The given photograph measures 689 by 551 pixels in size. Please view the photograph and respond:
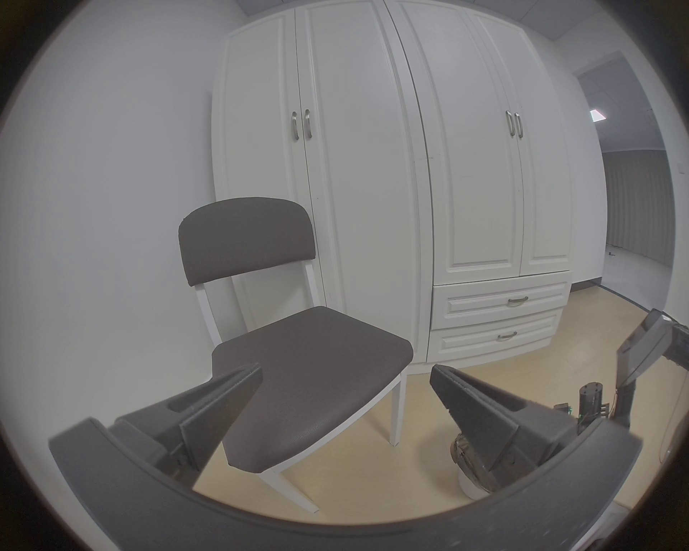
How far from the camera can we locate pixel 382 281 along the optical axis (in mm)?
656

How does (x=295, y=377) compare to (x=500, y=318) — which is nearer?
(x=295, y=377)

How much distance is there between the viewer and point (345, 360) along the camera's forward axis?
34.5 cm

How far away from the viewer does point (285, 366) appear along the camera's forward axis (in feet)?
1.106

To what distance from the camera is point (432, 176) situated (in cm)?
53.2

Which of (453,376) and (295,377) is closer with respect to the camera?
(453,376)

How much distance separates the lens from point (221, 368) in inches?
12.90

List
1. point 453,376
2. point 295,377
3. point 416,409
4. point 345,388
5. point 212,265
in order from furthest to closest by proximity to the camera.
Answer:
point 416,409 > point 212,265 > point 295,377 > point 345,388 > point 453,376

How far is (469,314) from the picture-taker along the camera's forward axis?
643 millimetres

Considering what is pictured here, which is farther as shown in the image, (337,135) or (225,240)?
(337,135)

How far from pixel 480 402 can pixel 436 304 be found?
67.1 centimetres

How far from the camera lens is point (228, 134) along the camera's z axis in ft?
1.792

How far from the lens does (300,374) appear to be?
1.031 feet

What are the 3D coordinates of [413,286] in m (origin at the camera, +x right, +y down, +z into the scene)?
(0.250, 0.036, 0.648)

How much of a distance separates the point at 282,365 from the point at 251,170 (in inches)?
25.75

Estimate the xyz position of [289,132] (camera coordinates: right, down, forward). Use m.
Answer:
(-0.190, -0.500, 0.533)

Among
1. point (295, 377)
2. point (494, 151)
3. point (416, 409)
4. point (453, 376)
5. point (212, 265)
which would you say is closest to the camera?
point (453, 376)

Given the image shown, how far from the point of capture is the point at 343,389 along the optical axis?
27.5cm

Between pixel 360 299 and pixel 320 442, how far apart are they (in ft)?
1.611

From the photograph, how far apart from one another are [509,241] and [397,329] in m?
0.559

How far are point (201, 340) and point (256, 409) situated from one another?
2.366 feet

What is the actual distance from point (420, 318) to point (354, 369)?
45.6 centimetres

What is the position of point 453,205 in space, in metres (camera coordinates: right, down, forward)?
(0.372, -0.238, 0.551)
